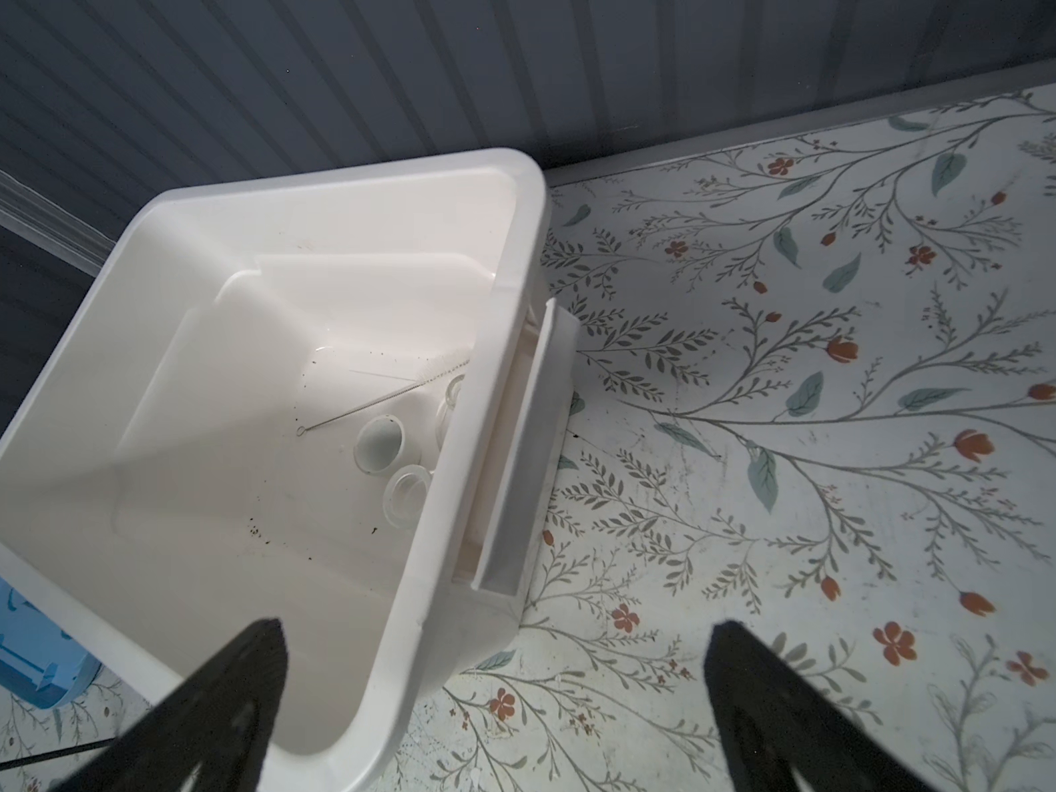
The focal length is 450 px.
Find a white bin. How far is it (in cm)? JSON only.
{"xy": [170, 521], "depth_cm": 33.1}
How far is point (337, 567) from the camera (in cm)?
35.3
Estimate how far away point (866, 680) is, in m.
0.22
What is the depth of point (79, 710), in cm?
40.4
